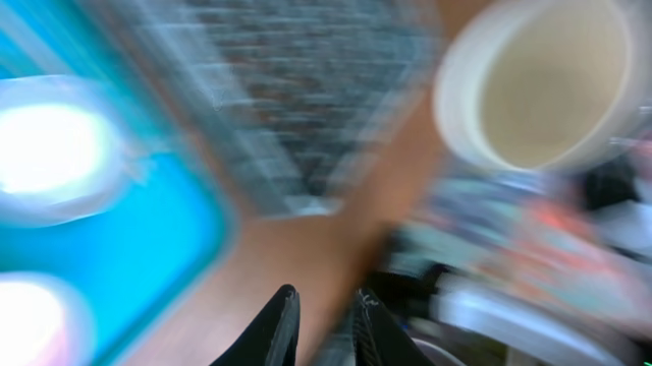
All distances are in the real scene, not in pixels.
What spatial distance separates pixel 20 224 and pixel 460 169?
0.81 metres

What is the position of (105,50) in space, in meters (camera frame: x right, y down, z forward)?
(-0.228, -0.137, 0.337)

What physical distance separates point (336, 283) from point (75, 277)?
363 mm

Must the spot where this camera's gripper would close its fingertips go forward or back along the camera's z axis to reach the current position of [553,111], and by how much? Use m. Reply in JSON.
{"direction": "forward", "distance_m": 0.142}

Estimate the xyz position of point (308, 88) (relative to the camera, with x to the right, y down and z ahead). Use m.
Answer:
(-0.030, -0.147, 0.512)

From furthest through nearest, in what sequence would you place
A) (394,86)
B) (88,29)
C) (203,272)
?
(394,86)
(203,272)
(88,29)

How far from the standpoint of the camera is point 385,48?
65.9cm

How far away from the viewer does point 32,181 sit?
28.8cm

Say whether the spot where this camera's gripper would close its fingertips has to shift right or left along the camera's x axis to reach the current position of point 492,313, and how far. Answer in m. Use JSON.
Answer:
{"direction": "right", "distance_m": 0.225}

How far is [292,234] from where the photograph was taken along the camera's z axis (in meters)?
0.50

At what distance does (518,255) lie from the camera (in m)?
0.70

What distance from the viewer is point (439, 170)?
0.84m

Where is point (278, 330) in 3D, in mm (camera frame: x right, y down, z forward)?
(-11, 32, 71)

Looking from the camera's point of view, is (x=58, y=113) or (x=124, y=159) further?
(x=124, y=159)

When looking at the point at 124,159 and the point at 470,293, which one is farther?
the point at 470,293

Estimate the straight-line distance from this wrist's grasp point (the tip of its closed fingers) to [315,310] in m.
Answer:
0.46

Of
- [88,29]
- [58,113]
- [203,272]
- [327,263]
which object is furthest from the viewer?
[327,263]

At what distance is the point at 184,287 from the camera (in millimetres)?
377

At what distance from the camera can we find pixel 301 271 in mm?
505

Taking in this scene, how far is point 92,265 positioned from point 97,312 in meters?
0.05

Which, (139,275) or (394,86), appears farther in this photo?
(394,86)

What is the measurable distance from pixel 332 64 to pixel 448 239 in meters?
0.47

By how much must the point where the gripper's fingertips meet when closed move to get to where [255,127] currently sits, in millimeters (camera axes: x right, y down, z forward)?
(-74, -92, 250)

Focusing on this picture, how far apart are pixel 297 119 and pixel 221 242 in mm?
208

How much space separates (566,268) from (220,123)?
70.7 cm

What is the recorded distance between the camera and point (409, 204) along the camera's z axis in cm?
73.2

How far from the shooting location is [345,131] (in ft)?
1.83
